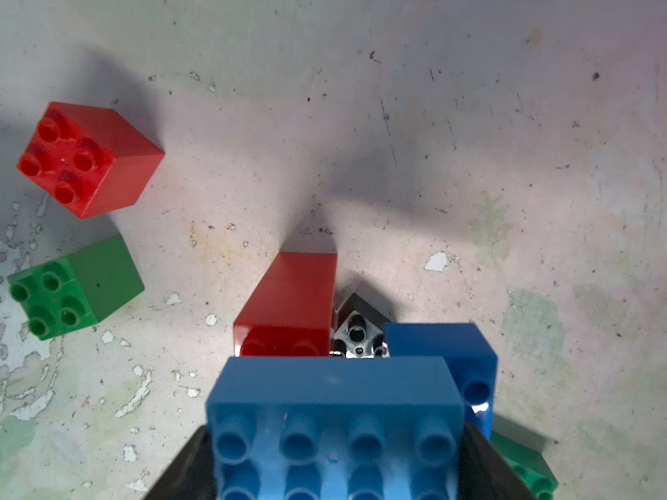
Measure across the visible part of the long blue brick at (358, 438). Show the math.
Real size ~ 5.3 cm
Opposite edges: (213, 438), (460, 438)
Size in pixels = 460 - 213 = 247 px
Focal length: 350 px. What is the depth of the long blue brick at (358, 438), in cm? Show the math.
Distance from the camera = focal length * real size / size in pixels = 350 * 5.3 / 247 = 7.5 cm
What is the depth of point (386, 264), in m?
0.19
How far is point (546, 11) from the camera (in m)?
0.16
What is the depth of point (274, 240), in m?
0.19
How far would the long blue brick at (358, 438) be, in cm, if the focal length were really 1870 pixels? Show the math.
Distance from the camera = focal length * real size / size in pixels = 1870 * 5.3 / 247 = 40.1 cm
